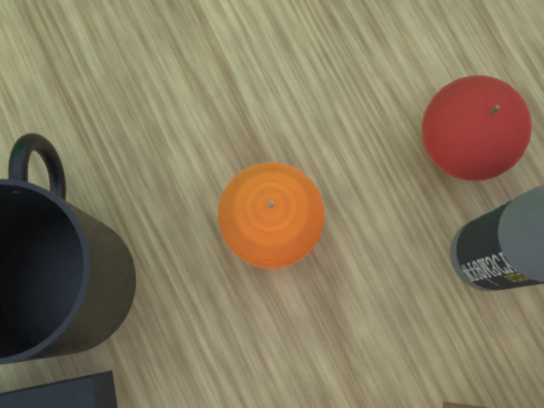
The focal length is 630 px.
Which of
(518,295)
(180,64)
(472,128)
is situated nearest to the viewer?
(472,128)

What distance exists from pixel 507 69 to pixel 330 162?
0.467ft

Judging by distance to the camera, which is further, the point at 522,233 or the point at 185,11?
the point at 185,11

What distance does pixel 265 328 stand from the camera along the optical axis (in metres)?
0.41

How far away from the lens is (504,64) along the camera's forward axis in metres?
0.44

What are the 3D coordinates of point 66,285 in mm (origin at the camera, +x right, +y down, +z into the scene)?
(-133, 53, 406)

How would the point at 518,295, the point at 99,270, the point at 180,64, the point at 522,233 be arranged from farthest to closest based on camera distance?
1. the point at 180,64
2. the point at 518,295
3. the point at 99,270
4. the point at 522,233

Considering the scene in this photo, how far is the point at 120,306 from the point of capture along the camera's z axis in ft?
1.24

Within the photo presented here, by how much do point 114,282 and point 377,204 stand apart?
0.18 m

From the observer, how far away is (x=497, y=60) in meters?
0.44

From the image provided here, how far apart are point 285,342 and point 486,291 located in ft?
0.44

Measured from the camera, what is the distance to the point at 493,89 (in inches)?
14.70

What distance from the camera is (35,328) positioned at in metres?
0.40

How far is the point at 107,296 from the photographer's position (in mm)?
345

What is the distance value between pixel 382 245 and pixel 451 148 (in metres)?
0.08

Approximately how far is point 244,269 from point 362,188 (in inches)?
3.79

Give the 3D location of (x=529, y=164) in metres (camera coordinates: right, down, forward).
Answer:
(0.174, -0.027, 0.425)

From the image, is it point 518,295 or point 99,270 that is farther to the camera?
point 518,295

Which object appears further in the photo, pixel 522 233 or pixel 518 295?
pixel 518 295

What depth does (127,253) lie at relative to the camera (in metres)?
0.40

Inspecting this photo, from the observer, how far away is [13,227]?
39.1cm

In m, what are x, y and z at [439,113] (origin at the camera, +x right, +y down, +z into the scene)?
(0.102, -0.055, 0.380)

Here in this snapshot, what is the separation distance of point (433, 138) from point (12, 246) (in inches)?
10.95
